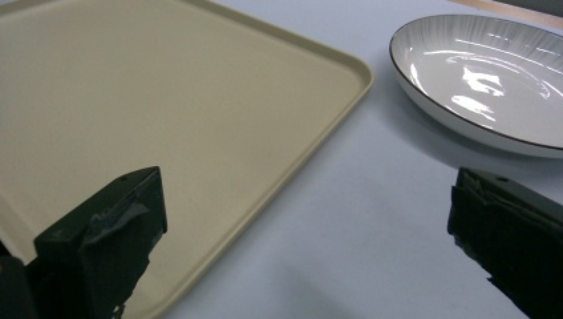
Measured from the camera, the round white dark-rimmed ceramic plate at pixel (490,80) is 0.26 m away.
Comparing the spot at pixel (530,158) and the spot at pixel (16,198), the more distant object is the spot at pixel (530,158).
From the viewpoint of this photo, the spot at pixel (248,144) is 0.20 m away.
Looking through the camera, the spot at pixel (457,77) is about 0.26 m away.
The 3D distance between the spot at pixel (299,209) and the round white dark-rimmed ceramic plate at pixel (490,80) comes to 0.22 m.
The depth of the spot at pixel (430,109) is 0.20 m.
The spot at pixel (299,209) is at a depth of 0.17 m.
